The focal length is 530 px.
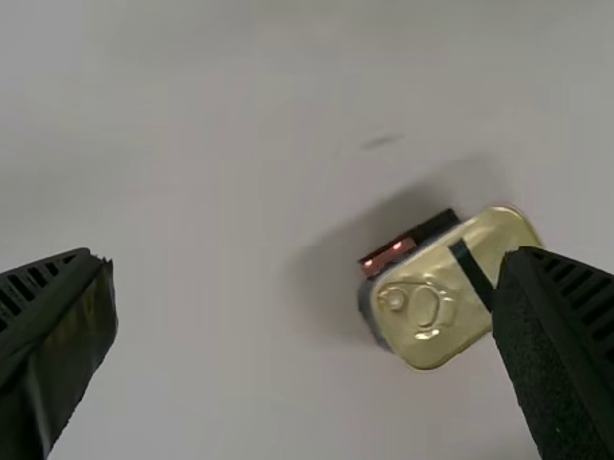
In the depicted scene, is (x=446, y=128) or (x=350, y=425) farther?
(x=446, y=128)

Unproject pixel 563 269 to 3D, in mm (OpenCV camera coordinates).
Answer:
(50, 8, 100)

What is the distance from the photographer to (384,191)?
31.8 centimetres

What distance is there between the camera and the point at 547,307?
3.60 inches

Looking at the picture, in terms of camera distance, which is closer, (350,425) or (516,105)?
(350,425)

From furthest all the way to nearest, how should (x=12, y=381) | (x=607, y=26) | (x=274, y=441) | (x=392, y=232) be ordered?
(x=607, y=26) → (x=392, y=232) → (x=274, y=441) → (x=12, y=381)

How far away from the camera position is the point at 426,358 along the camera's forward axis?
0.259 metres

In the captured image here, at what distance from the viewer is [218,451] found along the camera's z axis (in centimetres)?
29.0

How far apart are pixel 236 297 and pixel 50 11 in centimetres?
19.5

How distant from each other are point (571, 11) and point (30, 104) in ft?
1.166

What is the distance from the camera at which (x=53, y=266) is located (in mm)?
109

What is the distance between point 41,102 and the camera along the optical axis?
297 mm

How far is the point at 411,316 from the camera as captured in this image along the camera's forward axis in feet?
0.851

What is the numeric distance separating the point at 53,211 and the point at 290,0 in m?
0.188

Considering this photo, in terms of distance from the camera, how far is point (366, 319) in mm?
307

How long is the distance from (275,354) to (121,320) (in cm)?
8.5

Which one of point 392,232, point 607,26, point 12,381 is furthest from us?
point 607,26

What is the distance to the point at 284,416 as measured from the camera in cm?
29.6

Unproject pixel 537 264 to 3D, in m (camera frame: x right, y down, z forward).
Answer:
(0.046, 0.007, 0.103)

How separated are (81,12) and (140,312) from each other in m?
0.175

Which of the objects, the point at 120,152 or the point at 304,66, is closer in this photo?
the point at 120,152

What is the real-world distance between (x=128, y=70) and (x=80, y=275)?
23.0cm

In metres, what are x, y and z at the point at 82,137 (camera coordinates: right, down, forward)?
(-0.124, -0.051, 0.298)
